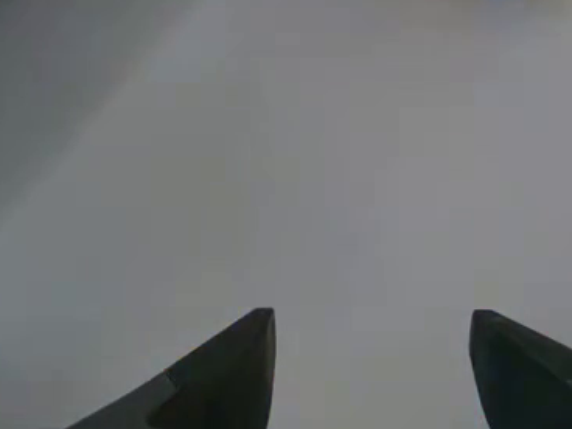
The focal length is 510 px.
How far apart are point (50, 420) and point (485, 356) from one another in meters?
0.243

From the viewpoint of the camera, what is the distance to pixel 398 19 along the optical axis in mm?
250

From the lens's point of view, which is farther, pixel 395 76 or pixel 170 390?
pixel 395 76

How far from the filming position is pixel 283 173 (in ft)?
0.834

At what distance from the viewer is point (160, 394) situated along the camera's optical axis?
6.8cm

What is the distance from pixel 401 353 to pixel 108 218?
16.7cm

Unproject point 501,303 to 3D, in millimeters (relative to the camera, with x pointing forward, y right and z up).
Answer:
(266, 119, -49)

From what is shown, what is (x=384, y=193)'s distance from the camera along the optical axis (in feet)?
0.844

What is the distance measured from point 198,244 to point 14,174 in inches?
3.56

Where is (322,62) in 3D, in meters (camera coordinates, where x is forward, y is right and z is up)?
(0.250, 0.019, 0.074)

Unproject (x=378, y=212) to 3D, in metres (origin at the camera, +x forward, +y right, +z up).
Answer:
(0.258, 0.048, 0.001)

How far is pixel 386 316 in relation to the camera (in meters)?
0.263

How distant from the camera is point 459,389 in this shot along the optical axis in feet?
0.884

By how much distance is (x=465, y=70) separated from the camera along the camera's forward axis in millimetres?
253

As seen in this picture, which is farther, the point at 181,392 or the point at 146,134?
the point at 146,134

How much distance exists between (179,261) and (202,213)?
2.7 centimetres

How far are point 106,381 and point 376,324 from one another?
5.60 inches

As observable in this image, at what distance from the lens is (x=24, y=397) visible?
0.258 metres

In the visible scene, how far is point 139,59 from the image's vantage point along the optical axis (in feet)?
0.809

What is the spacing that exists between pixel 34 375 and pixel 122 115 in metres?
0.136

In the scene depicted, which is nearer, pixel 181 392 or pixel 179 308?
pixel 181 392
